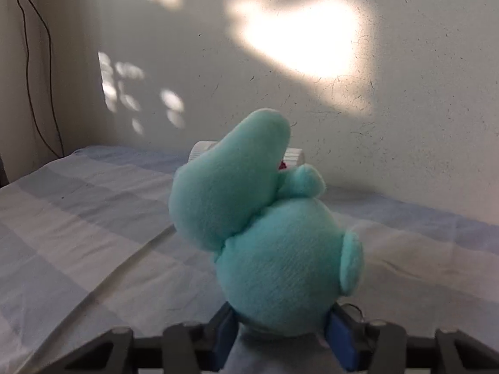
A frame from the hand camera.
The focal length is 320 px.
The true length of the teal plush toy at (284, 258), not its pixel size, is 7.7 centimetres.
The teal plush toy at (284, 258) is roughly 5.0 centimetres across.
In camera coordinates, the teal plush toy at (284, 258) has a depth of 11.5 centimetres.
